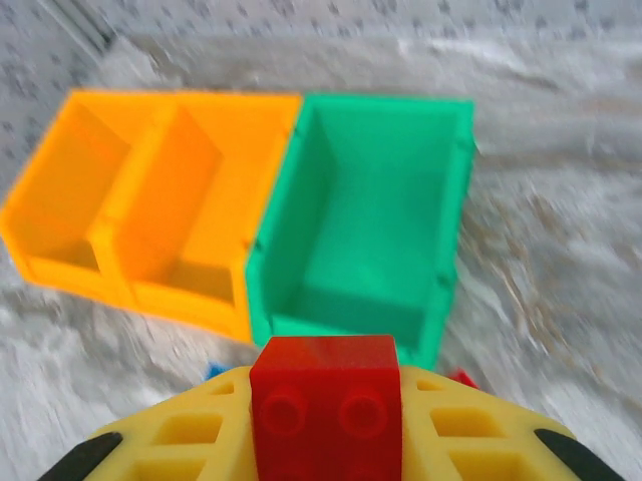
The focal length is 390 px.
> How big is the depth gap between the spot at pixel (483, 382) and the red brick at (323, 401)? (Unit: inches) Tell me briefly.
7.2 inches, approximately.
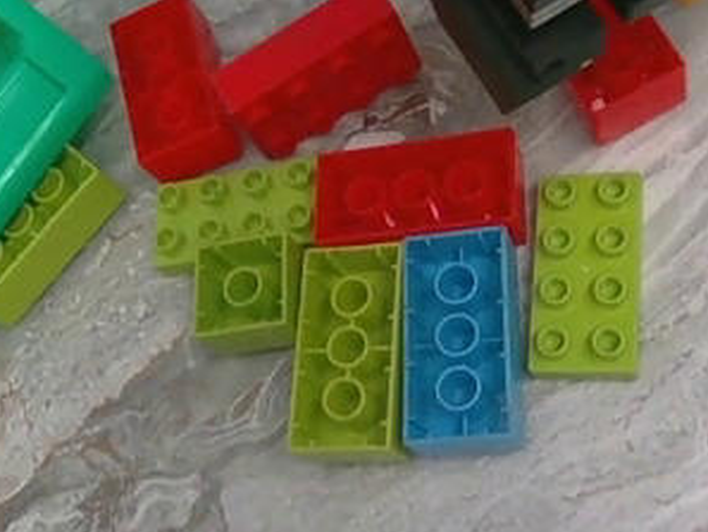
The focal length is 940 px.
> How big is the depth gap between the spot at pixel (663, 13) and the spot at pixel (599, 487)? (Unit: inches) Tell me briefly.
2.1 inches, approximately.
